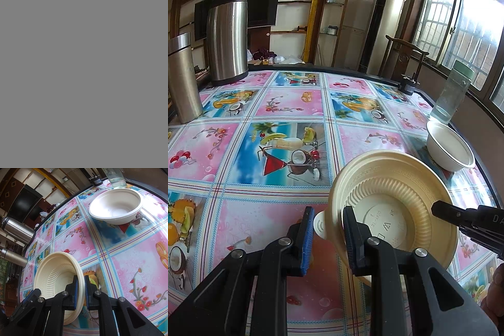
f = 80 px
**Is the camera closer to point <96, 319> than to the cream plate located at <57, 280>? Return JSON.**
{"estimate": true}

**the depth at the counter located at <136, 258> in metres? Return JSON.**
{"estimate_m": 0.111}

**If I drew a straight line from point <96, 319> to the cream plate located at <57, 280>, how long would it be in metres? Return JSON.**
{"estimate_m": 0.125}

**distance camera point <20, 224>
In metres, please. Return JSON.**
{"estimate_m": 0.401}

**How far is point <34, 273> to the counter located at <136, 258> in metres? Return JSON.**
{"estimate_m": 0.342}

